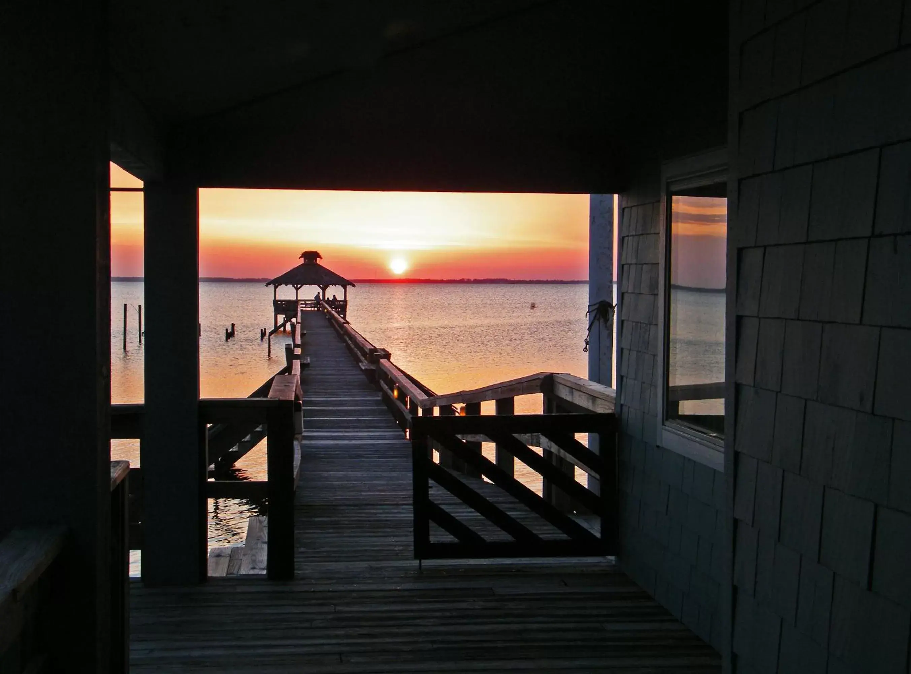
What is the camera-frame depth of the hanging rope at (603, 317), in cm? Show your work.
Edge pixels: (605, 299), (585, 352)
Real size across the view ≈ 40.1 cm
Apparent size = √((605 − 585)² + (352 − 299)²) = 57 px
Focal length ≈ 890 px
Depth = focal length × real size / apparent size = 890 × 40.1 / 57 = 626.1 cm
